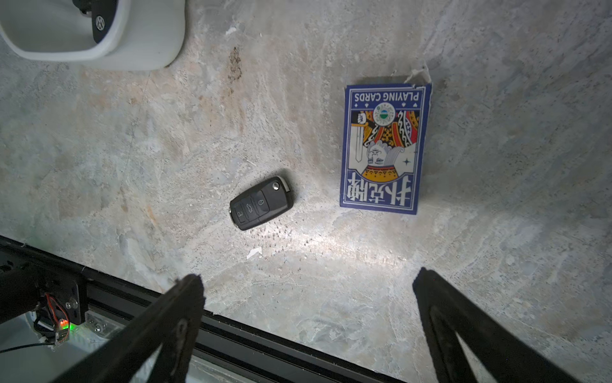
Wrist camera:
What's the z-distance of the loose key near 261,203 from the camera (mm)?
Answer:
203 mm
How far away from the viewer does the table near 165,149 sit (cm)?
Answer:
24.2 cm
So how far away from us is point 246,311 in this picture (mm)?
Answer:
230 mm
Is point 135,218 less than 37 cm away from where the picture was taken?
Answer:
yep
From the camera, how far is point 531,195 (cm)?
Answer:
16.3 cm
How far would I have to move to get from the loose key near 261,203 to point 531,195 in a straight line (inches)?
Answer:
8.6 in
